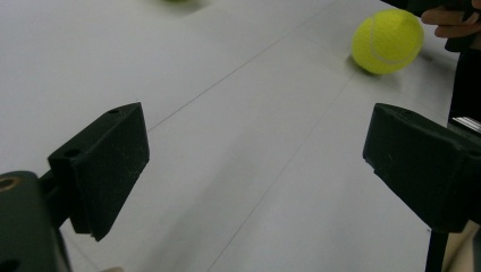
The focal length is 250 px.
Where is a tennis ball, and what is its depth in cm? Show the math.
Position in the image: (388, 37)
Opposite edges: (373, 15), (400, 69)
Apparent size = sqrt((400 - 373)^2 + (69 - 15)^2) = 60 px
Real size ≈ 6.3 cm
Distance = focal length * real size / apparent size = 250 * 6.3 / 60 = 26.2 cm
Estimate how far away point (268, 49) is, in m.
0.273
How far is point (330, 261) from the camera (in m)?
0.148
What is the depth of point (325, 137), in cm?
21.1
